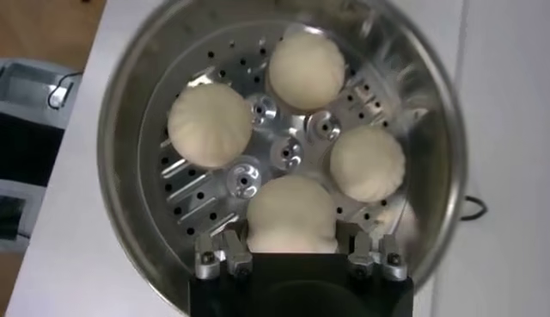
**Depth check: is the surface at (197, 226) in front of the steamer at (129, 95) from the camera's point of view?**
no

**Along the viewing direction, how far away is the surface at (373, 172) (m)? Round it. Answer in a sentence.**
The distance between the lens and the surface at (373, 172) is 0.26 meters.

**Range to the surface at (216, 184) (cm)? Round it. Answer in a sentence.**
The estimated depth of the surface at (216, 184) from the camera is 27 centimeters.

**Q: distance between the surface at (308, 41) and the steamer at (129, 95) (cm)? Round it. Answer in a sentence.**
The distance separating the surface at (308, 41) and the steamer at (129, 95) is roughly 16 centimeters.

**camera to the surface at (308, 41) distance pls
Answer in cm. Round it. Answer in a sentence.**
The surface at (308, 41) has a depth from the camera of 26 centimeters.

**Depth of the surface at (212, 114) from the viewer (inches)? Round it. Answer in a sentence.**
The surface at (212, 114) lies at roughly 9 inches from the camera.

